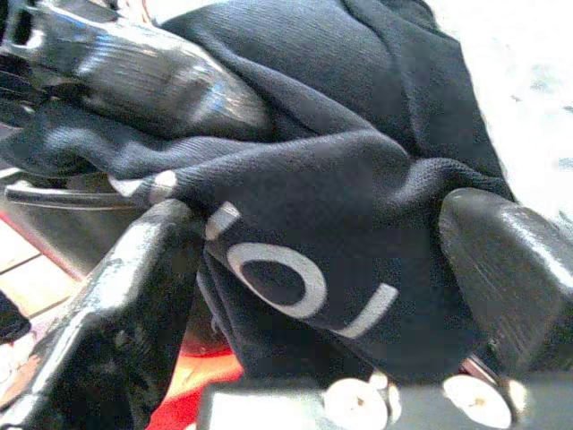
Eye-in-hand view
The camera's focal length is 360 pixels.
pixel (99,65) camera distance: 0.088 meters
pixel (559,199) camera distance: 0.091 meters
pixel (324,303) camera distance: 0.111 meters
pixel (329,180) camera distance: 0.088 meters
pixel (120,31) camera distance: 0.089 meters
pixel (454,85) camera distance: 0.099 meters
